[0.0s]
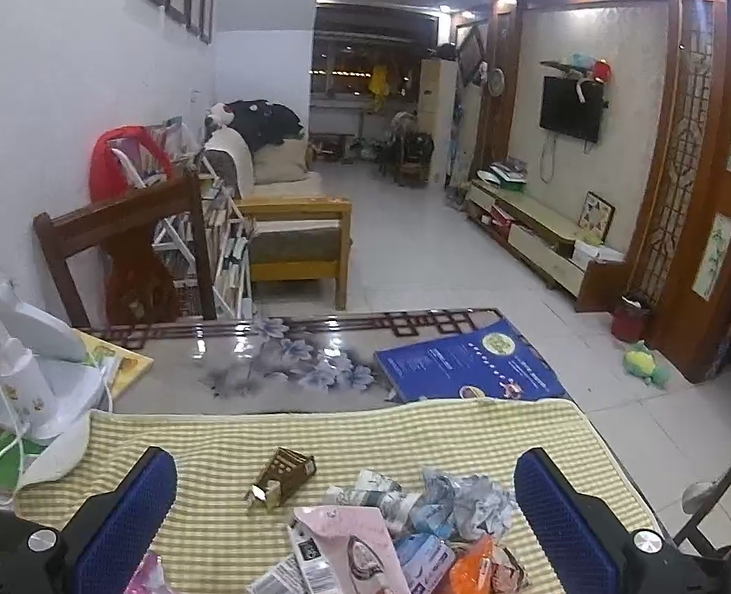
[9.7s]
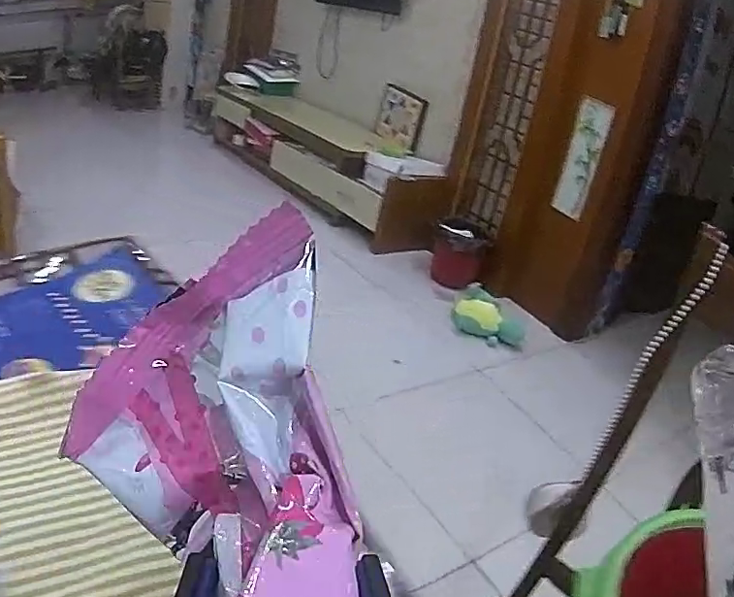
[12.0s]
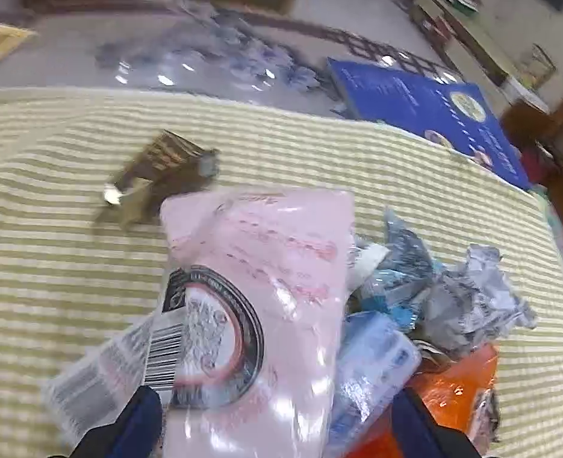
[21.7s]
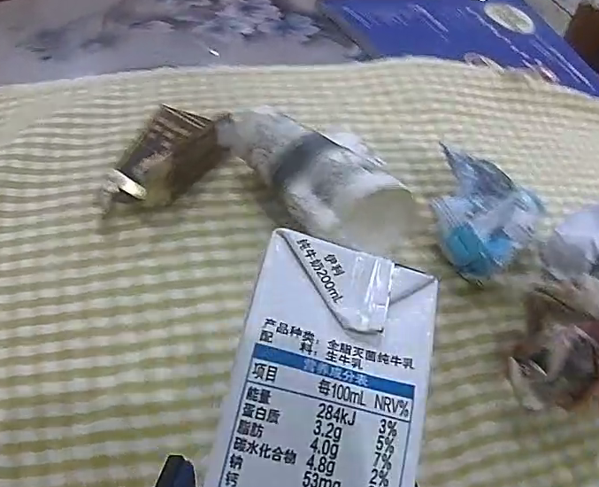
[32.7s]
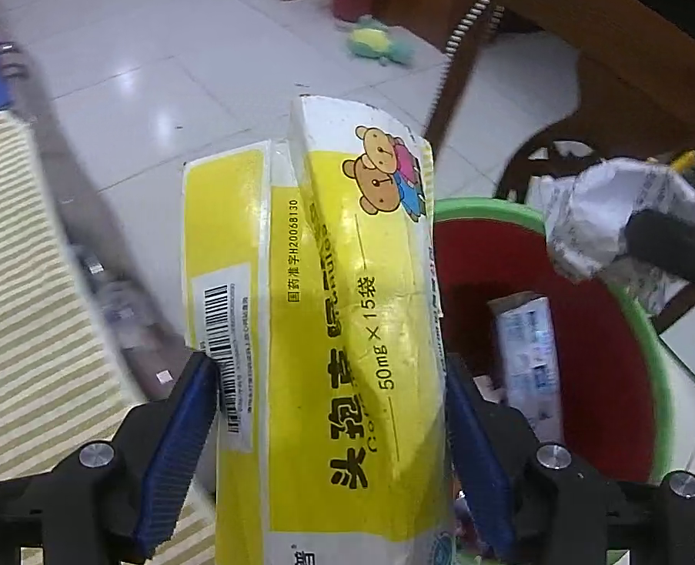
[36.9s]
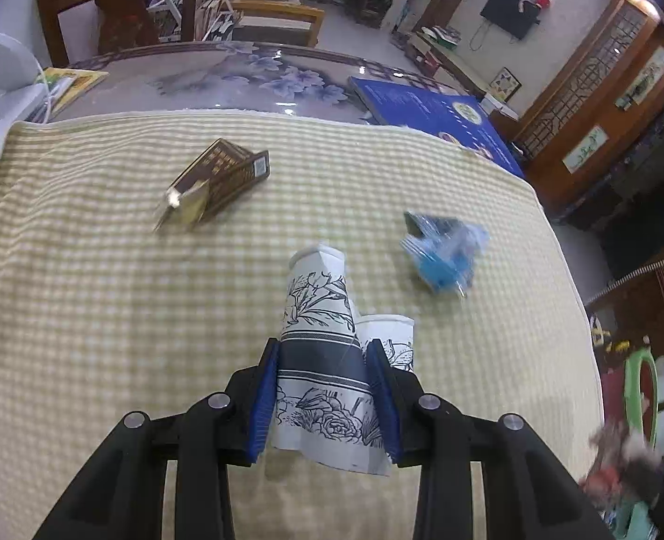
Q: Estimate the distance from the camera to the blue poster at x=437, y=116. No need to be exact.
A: It's about 347 millimetres away.
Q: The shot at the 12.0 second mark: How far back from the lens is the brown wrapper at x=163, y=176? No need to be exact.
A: 215 millimetres.
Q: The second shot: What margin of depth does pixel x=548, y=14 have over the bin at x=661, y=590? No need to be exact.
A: Close to 1734 millimetres.
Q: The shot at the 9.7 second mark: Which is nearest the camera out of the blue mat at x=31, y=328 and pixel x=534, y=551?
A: The blue mat at x=31, y=328 is the nearer one.
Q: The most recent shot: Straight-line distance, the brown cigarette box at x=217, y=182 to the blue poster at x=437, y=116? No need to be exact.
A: 333 millimetres
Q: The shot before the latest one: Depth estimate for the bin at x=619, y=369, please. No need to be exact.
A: 295 millimetres or so.
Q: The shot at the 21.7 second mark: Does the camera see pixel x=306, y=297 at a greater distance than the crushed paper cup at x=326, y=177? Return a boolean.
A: false
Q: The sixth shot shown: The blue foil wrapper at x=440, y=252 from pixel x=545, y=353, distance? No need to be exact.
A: Straight line: 174 millimetres.
